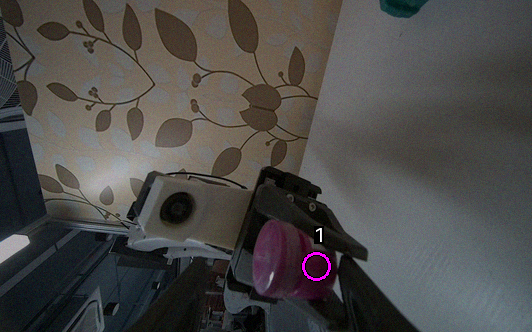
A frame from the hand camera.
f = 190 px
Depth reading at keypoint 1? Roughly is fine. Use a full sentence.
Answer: In camera coordinates, keypoint 1 has a depth of 9cm.
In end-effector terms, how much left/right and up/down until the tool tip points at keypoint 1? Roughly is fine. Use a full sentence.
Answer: Getting the TCP in line with keypoint 1 takes 2cm right and 0cm up.
